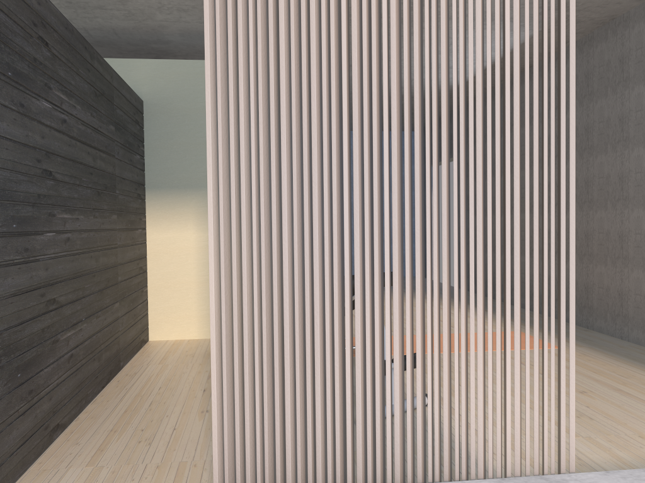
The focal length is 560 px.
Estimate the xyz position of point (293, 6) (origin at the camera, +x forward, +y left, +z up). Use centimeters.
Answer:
(158, 8, 67)

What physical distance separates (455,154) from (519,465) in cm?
97

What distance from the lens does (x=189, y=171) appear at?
5.02m

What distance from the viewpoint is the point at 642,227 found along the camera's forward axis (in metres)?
4.51

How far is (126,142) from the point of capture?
14.0ft

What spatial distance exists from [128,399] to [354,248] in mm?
2300

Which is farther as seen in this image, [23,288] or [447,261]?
[23,288]

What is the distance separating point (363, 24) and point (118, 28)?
3989 millimetres

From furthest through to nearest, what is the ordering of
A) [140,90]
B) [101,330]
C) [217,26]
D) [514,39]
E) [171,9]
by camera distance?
1. [140,90]
2. [171,9]
3. [101,330]
4. [514,39]
5. [217,26]

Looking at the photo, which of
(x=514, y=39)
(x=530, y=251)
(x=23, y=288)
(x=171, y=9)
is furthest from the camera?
(x=530, y=251)

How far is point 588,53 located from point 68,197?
4.69 meters

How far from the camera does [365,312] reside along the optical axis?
1.67m

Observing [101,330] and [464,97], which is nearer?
[464,97]

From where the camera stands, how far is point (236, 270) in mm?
1585

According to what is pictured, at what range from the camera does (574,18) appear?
5.51 ft

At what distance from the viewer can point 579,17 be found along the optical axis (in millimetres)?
4764

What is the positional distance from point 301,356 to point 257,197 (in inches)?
18.8

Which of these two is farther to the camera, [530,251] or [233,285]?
[530,251]

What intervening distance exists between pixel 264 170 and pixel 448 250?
0.60 m

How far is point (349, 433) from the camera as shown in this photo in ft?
5.37

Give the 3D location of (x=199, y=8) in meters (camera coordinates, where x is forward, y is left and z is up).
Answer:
(4.46, 0.98, 1.86)

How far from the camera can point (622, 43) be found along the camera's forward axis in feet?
15.5

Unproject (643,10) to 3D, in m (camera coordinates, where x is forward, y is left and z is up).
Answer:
(4.46, -2.56, 1.85)
